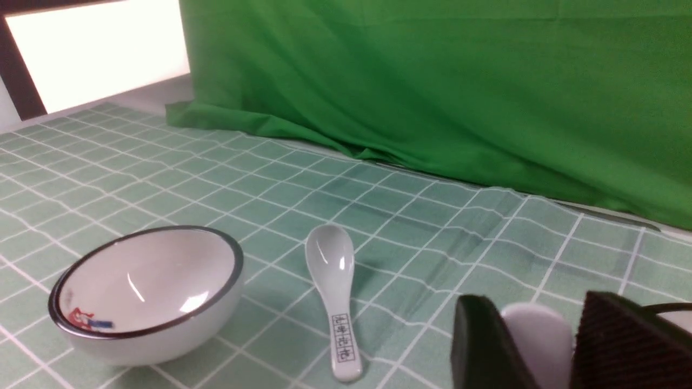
I'd like the distance from the camera to the surface at [466, 277]. Give it in centimetres. Reply in plain English.
In this image, the depth of the surface at [466, 277] is roughly 36.6 centimeters.
Could you figure out which of the surface at [344, 39] and the surface at [130, 350] is farther away? Reply in plain English.
Ranking the surface at [344, 39] and the surface at [130, 350] by depth, the farther comes out as the surface at [344, 39].
How far does the camera sit from the surface at [556, 128]? Give it in centimetres. Reply in plain English.
The distance from the camera to the surface at [556, 128] is 44.6 centimeters.
Tell me the distance between the surface at [287, 350] and the surface at [556, 128]. Give it in centimetres. Reply in plain English.
The distance from the surface at [287, 350] to the surface at [556, 128] is 30.7 centimeters.
Can you tell me whether the surface at [525, 33] or the surface at [287, 350] is closer to the camera? Reply in plain English.
In the comparison between the surface at [525, 33] and the surface at [287, 350], the closer to the camera is the surface at [287, 350].
Quick sanity check: the surface at [519, 139] more than 110 centimeters out from the camera?
no
